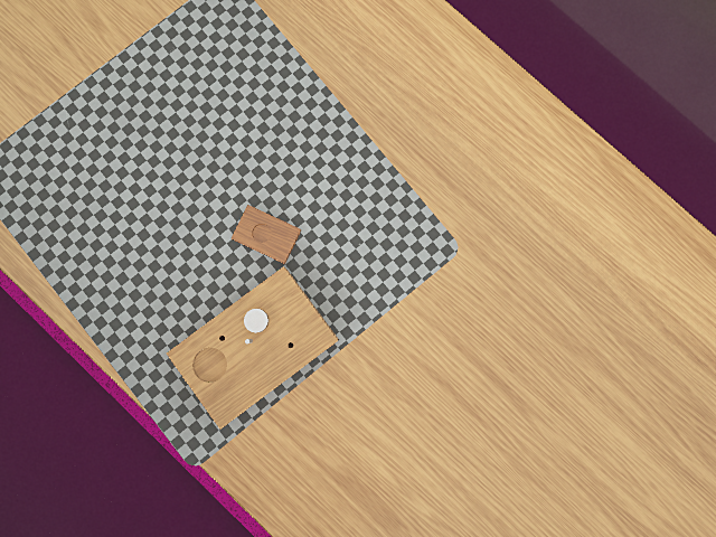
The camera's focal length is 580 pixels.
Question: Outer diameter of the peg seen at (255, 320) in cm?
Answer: 2.8

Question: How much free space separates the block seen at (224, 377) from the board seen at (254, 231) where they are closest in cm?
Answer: 0.6

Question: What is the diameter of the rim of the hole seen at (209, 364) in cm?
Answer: 4.0

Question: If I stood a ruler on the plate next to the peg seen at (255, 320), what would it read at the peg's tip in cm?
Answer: 1.1

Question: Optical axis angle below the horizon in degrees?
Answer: 84

